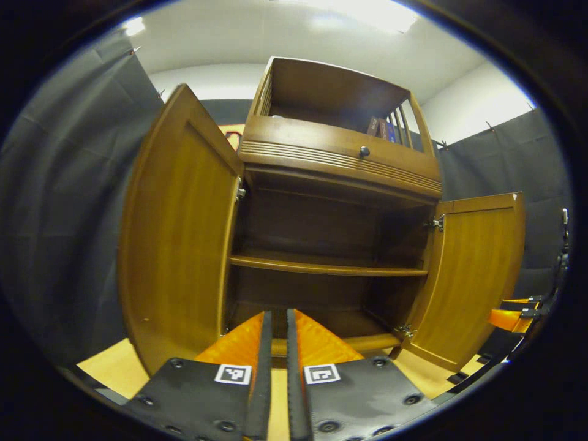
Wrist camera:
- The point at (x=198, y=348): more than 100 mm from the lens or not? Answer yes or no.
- yes
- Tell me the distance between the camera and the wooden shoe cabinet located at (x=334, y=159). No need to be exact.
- roughly 434 mm
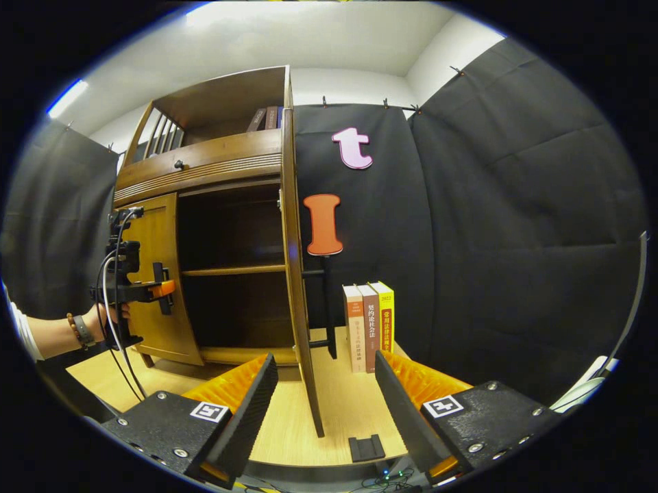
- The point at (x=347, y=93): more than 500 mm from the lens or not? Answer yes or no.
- yes
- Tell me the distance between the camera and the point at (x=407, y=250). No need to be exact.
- roughly 1050 mm
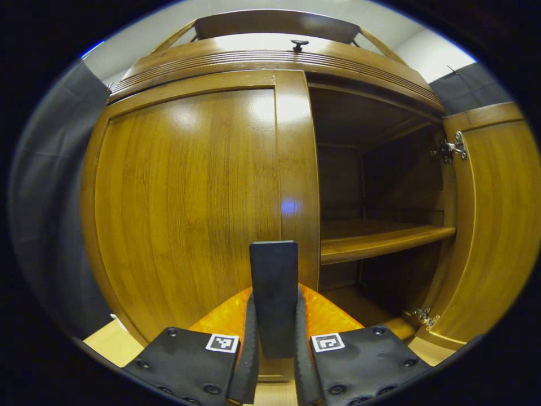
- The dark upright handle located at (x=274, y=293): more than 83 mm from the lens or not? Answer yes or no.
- yes
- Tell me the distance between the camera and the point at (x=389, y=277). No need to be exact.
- roughly 359 mm
